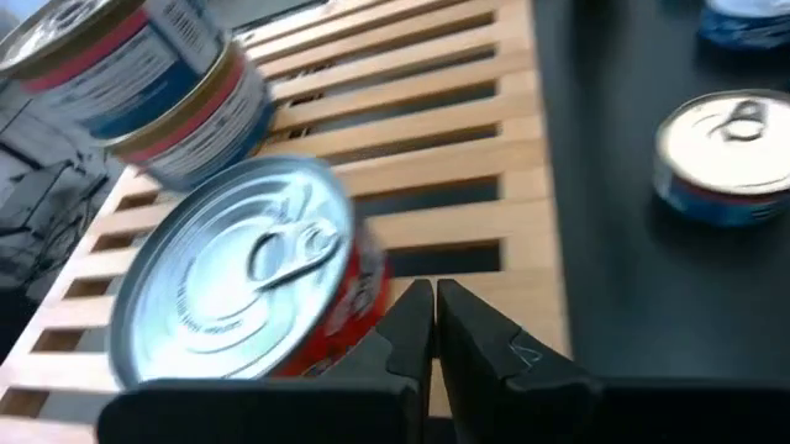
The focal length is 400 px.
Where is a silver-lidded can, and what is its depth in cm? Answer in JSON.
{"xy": [722, 153], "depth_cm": 24.8}
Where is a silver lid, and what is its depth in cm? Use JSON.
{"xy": [231, 283], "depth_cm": 11.5}
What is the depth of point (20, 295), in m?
1.97
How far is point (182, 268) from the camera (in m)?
0.13
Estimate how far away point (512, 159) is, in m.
0.15
